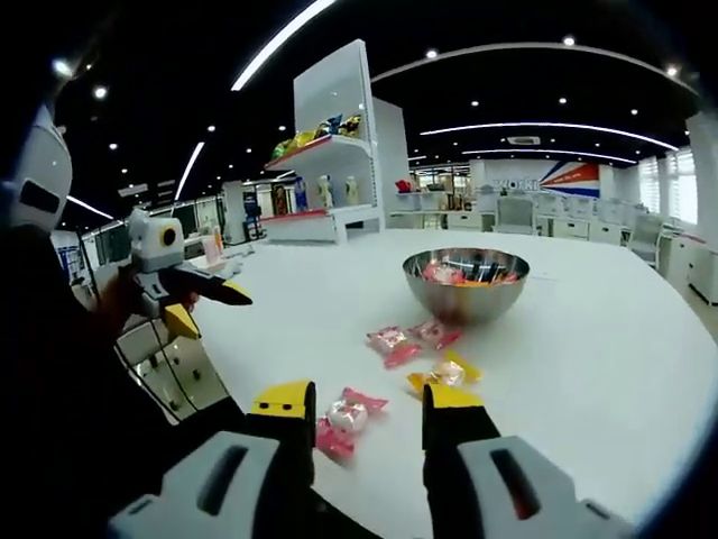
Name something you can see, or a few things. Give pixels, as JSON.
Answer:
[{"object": "steel bowl", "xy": [466, 280]}, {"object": "white table", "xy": [606, 359]}]

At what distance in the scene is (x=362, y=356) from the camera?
0.297 metres

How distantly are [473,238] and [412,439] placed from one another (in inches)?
37.08

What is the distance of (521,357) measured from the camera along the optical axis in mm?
239

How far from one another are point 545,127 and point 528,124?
103.1 cm

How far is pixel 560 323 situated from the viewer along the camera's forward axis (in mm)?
280

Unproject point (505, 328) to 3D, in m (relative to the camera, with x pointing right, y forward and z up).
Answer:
(0.205, 0.308, -0.087)

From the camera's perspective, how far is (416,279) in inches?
12.00

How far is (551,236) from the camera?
1821 millimetres

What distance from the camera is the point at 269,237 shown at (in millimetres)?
1519

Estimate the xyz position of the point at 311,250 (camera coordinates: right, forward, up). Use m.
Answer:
(-0.257, 1.028, 0.087)

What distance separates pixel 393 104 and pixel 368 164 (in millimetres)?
2870

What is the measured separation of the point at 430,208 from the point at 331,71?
1928mm

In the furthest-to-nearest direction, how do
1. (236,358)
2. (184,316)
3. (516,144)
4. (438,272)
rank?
1. (516,144)
2. (438,272)
3. (236,358)
4. (184,316)

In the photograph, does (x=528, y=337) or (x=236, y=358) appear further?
(x=236, y=358)

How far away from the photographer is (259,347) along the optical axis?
331 mm

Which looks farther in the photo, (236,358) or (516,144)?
(516,144)

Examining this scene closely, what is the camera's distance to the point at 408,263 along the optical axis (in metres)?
0.383
